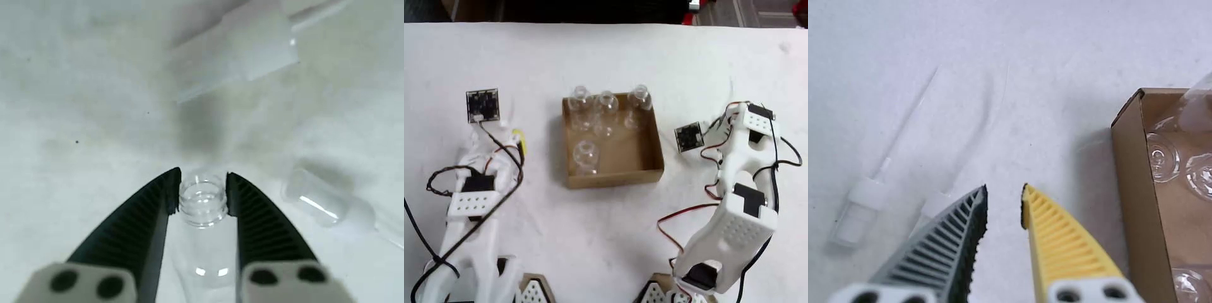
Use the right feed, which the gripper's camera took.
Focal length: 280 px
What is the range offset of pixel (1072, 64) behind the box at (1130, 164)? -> Along the optical axis, pixel (1072, 64) is offset behind the box at (1130, 164) by 66 millimetres.
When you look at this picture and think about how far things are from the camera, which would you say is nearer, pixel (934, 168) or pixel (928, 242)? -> Pixel (934, 168) and pixel (928, 242) differ in depth, and the closer of them is pixel (928, 242).
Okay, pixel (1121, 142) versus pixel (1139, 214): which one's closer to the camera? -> In the depth comparison of pixel (1121, 142) and pixel (1139, 214), the closer one is pixel (1139, 214).
